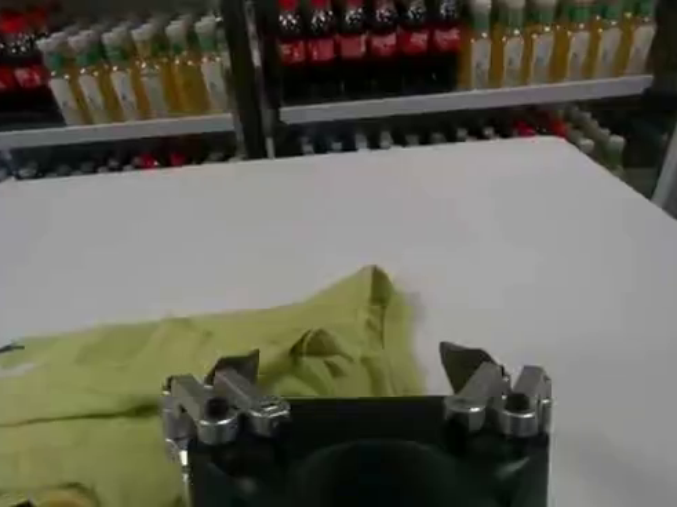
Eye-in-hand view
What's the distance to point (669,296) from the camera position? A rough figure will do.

Depth: 343 mm.

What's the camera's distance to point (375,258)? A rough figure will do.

About 419 mm.

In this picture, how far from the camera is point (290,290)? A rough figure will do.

Its depth is about 387 mm.

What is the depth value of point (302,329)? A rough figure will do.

The depth is 328 mm.

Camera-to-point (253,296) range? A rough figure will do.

Around 383 mm.

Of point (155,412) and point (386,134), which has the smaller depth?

I'd say point (155,412).

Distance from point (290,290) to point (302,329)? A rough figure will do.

Estimated: 65 mm.

